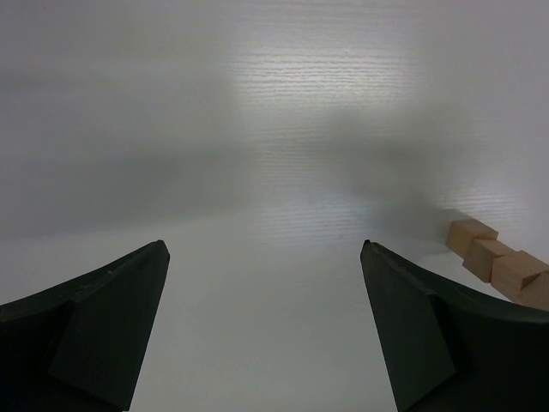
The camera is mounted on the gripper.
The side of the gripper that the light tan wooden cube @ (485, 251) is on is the right.
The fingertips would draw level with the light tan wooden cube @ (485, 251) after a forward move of 8 cm.
